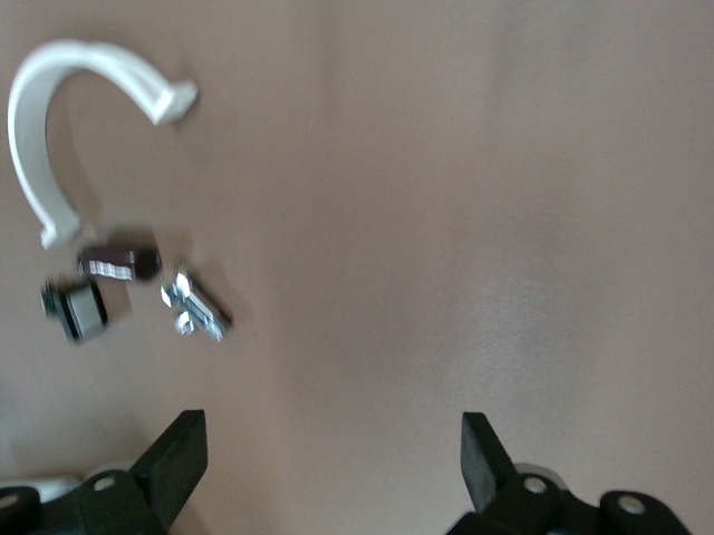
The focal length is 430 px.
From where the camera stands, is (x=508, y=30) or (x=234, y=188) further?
(x=234, y=188)

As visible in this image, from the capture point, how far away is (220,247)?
33.9 cm

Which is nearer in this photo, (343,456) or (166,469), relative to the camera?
(166,469)

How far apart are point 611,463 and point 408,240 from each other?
0.721ft

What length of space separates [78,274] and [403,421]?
1.066ft

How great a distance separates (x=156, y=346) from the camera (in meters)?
0.407

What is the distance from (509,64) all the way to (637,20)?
60mm

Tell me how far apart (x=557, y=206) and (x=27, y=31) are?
1.270 ft

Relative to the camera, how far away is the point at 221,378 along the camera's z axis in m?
0.397

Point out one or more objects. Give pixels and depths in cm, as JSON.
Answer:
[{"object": "black switch", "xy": [76, 310], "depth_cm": 38.7}, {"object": "brown block", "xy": [117, 262], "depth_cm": 34.3}, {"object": "white curved clip", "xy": [29, 134], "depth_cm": 33.7}]

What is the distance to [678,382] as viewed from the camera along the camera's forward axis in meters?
0.273

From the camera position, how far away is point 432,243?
285 millimetres

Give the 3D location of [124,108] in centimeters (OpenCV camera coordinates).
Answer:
(-17.3, -12.0, 31.4)

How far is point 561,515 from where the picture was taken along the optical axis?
98mm

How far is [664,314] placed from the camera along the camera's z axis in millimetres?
259

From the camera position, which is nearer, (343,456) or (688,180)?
(688,180)

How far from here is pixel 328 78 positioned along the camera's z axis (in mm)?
263

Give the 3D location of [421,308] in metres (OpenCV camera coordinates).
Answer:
(0.043, 0.025, 0.306)
